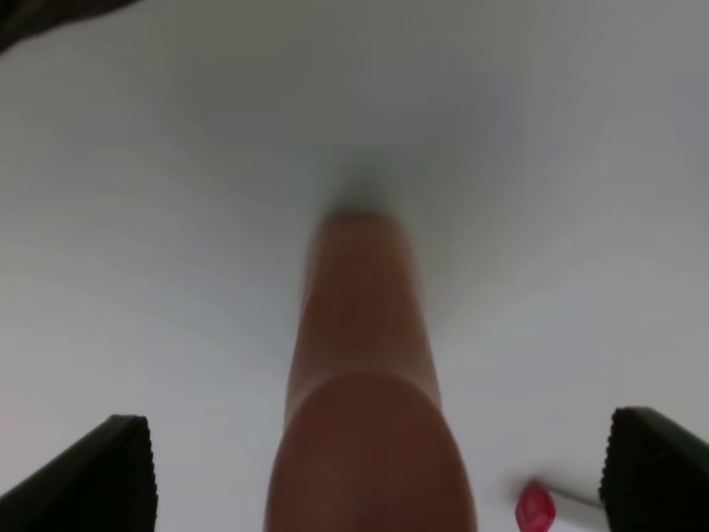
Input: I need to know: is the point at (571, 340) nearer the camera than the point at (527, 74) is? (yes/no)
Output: No
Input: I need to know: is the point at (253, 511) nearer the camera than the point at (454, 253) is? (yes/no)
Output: No
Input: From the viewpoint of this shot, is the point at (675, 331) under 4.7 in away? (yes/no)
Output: No
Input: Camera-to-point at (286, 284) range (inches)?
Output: 7.1
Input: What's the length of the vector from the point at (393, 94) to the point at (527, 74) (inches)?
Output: 1.3
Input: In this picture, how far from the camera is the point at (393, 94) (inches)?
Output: 6.4
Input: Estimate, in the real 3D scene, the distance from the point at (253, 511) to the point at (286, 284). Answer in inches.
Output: 3.0
